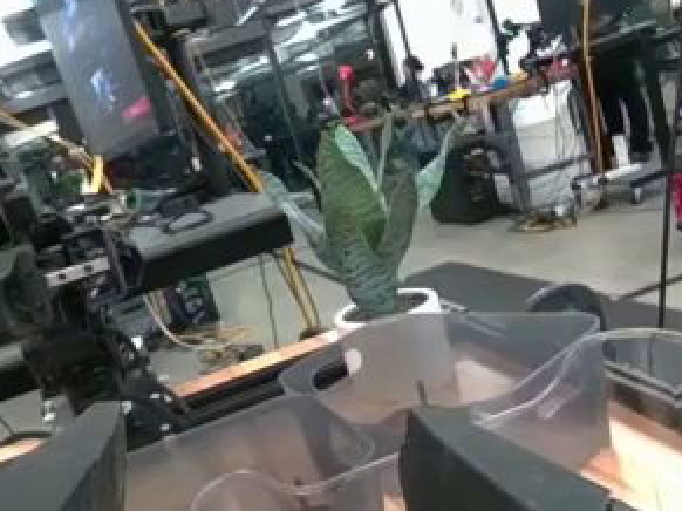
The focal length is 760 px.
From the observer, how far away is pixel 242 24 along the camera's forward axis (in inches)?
195.37

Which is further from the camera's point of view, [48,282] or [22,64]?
[22,64]

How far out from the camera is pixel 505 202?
4996 mm

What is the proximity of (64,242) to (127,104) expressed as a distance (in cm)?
67.2

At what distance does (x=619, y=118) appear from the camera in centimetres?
485.7

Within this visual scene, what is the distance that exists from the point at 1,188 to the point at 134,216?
0.89 meters

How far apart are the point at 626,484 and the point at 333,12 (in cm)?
504.2

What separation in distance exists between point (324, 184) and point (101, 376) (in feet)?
0.89

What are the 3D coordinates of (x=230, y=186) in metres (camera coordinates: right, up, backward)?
(-0.221, 0.136, -1.498)

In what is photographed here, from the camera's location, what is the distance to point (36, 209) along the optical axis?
1.803ft

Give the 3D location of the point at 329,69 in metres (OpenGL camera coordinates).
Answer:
(-0.102, 1.226, -5.166)

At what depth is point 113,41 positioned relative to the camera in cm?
109.5

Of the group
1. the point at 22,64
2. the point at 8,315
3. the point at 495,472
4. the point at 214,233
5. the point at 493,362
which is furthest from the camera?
the point at 22,64

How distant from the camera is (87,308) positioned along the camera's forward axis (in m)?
0.56

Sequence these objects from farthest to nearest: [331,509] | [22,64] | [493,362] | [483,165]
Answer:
[483,165], [22,64], [493,362], [331,509]

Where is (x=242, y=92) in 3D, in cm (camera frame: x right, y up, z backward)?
(-65.3, 105.6, -497.3)

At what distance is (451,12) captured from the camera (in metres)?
5.28

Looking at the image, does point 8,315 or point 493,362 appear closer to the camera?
point 8,315

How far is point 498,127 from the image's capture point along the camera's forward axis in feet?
15.70

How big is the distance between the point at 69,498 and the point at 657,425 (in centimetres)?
51.7

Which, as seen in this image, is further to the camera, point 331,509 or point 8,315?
point 8,315

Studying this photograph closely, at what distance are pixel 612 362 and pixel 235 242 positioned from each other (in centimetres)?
64.1

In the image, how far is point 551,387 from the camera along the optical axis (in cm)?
49.8
